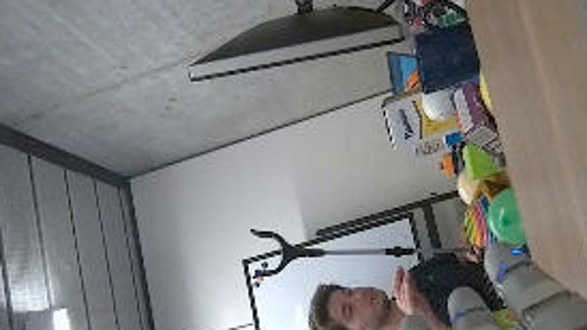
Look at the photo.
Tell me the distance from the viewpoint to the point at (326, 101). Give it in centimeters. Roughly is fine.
243 centimeters.
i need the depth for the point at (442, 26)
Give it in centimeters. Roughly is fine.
75 centimeters.
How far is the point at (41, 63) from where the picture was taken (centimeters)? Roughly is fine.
172 centimeters.
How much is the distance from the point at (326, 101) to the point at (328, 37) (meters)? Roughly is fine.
1.59 meters.
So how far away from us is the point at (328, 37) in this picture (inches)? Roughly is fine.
33 inches.
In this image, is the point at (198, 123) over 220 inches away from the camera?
No.
